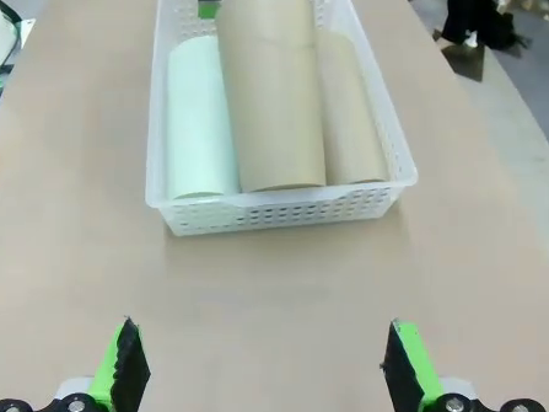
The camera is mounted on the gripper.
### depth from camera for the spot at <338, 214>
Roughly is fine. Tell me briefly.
I'd say 39 cm.

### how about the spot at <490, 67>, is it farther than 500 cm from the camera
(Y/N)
N.

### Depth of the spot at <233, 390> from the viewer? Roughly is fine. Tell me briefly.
Roughly 32 cm from the viewpoint.

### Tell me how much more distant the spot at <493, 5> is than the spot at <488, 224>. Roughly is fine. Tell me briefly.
The gap is 152 cm.

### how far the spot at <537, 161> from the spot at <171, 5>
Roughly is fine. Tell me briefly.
It's about 163 cm.

